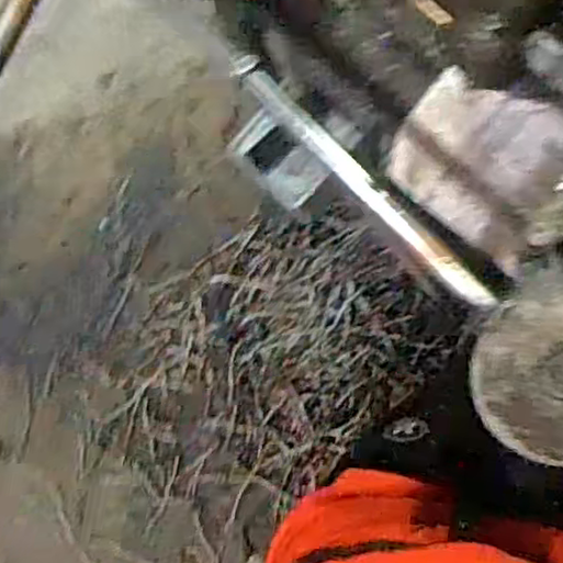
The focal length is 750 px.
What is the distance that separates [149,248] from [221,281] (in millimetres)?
169

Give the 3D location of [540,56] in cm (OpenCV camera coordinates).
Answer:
(17.0, -14.8, 48.7)

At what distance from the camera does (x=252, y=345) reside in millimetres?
1287

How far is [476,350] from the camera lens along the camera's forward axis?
425 mm

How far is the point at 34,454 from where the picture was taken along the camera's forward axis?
135.9 centimetres

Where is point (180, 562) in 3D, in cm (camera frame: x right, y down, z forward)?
(-17.3, 48.4, 128.0)

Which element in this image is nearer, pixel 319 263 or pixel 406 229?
pixel 406 229

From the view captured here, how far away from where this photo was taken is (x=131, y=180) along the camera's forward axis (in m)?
1.41

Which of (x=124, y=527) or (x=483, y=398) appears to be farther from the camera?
(x=124, y=527)

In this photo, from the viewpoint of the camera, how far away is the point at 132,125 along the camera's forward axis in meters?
1.41

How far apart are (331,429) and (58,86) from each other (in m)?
0.79

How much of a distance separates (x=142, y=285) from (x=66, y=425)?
284 millimetres

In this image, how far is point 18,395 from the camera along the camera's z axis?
137.3 cm

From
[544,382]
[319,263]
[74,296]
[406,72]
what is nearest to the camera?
[544,382]

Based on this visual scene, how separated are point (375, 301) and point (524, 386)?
0.79 m

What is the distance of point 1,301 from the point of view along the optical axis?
137.3 cm

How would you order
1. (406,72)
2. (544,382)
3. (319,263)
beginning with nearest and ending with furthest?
(544,382) < (406,72) < (319,263)

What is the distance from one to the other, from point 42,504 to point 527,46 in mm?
1176

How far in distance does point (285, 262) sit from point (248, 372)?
20.0 cm

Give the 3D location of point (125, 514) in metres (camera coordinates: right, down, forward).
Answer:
(-0.272, 0.408, 1.312)

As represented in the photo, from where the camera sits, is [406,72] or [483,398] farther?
[406,72]

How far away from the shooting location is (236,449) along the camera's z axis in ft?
4.21

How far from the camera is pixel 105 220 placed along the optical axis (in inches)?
55.31
